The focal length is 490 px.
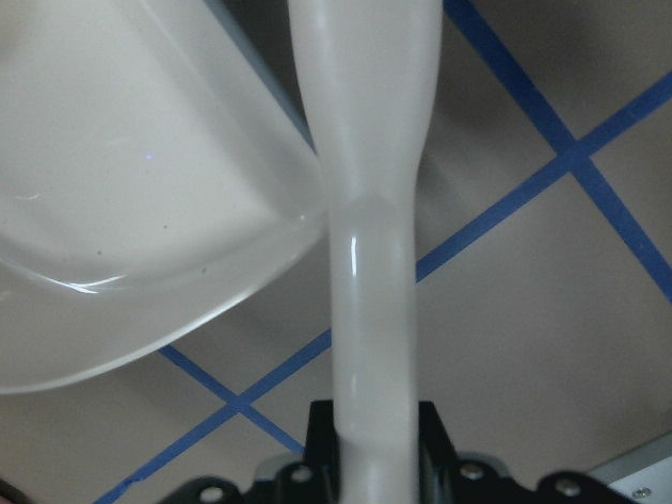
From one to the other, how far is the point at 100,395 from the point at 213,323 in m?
0.104

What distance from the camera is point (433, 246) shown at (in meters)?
0.251

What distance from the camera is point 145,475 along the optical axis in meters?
0.354

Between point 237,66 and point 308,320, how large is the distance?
139mm

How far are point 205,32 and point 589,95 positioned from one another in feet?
0.541

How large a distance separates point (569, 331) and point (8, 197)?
0.304 metres

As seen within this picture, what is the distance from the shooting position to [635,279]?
249mm

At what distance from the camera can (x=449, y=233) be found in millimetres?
246

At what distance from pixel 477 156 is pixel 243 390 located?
197mm

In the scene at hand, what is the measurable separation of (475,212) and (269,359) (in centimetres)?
14.7

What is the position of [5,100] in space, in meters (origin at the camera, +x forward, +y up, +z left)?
(0.233, 0.072, 0.156)

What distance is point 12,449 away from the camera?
355mm

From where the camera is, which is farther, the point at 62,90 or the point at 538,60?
the point at 62,90

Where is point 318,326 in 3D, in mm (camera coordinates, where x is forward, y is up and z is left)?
(280, -42, 10)

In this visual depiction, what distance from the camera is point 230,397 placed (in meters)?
0.312

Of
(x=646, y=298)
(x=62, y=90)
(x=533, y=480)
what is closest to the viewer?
(x=62, y=90)

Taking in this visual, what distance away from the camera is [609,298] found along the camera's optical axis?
0.256 m

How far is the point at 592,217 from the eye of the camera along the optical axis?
23.6cm

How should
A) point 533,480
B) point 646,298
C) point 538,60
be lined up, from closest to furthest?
point 538,60
point 646,298
point 533,480

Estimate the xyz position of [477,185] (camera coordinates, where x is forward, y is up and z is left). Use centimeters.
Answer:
(23.4, 3.1, -6.7)

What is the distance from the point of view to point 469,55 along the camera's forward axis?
0.681ft

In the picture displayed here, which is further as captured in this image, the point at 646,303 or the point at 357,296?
the point at 646,303

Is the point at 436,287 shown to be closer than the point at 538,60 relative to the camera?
No
